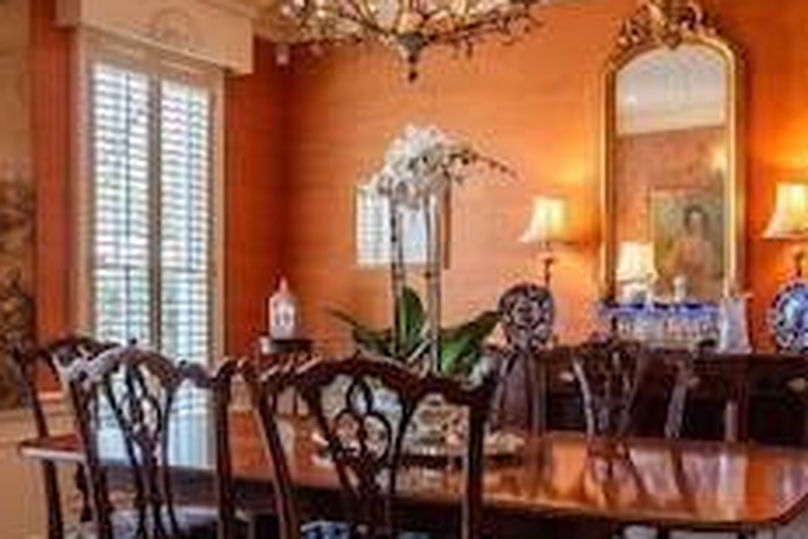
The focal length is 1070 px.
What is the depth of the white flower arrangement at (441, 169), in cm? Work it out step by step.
Edge pixels: (372, 173), (514, 173)
Actual size ≈ 35.5 cm
Size in pixels = 514 - 372 = 142 px
Depth = focal length × actual size / size in pixels = 1070 × 35.5 / 142 = 267.5 cm
